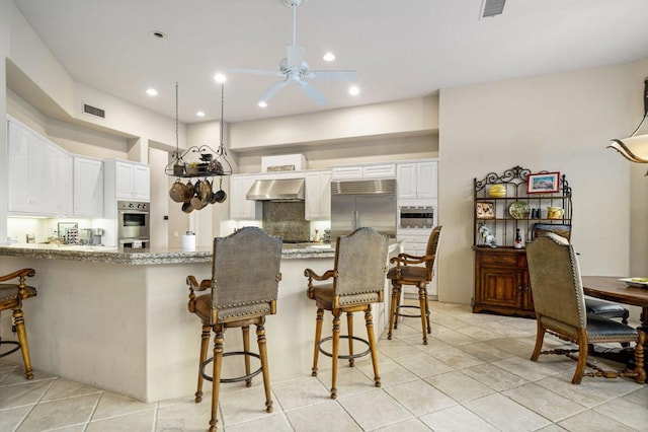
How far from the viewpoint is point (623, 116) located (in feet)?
14.3

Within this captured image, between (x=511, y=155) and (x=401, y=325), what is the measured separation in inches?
117

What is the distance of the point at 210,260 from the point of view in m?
2.29

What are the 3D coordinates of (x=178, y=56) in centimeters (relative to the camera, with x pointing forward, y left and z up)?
(417, 184, 202)

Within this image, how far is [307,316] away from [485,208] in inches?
136

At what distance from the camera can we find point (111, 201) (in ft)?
18.2

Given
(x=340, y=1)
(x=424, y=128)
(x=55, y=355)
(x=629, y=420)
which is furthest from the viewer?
(x=424, y=128)

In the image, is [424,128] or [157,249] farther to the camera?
[424,128]

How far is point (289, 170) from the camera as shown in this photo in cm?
655

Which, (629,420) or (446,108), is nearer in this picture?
(629,420)

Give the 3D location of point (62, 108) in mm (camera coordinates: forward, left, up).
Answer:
(4512, 3587, 1478)

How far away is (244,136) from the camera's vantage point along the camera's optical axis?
6.93 metres

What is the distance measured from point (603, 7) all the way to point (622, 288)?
2.70 m

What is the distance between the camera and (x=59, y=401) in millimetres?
2250

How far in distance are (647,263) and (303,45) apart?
202 inches

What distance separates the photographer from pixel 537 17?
337 centimetres

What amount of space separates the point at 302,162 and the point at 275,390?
4779 millimetres

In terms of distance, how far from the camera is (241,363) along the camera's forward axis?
253cm

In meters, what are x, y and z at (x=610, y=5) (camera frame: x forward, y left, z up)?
(3.19, -2.77, 2.03)

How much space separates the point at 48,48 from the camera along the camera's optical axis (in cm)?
395

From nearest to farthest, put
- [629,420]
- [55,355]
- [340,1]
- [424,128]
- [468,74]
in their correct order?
[629,420], [55,355], [340,1], [468,74], [424,128]

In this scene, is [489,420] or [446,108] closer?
[489,420]

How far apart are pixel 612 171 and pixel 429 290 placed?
9.67 feet
